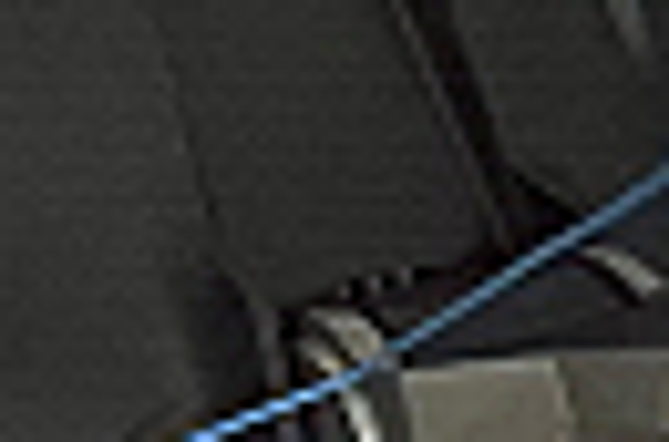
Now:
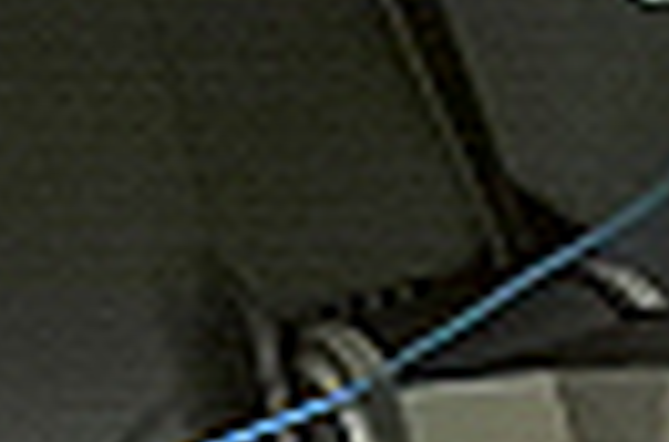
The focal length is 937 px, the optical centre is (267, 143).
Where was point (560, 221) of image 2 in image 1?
[560, 205]
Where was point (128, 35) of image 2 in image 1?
[128, 21]
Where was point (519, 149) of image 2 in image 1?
[520, 135]
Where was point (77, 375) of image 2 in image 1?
[78, 359]
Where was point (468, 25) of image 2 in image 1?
[469, 12]
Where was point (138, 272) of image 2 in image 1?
[139, 257]
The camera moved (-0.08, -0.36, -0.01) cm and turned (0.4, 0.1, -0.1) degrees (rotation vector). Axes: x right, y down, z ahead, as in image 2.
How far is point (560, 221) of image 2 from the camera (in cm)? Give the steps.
Match in image 1: (560, 205)
Lens distortion: small
With the camera's turn undone = (560, 205) rotated by (-0.4, -0.1, 0.1) degrees = (558, 212)
Disparity in y = 212 - 221 = -9 px, too small to triangulate
Estimated depth: about 54.7 cm
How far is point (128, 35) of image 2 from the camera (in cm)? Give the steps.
Match in image 1: (128, 21)
Lens distortion: small
With the camera's turn undone = (128, 21) rotated by (-0.4, -0.1, 0.1) degrees = (127, 27)
Disparity in y = 27 - 35 = -8 px, too small to triangulate
Estimated depth: about 49.0 cm
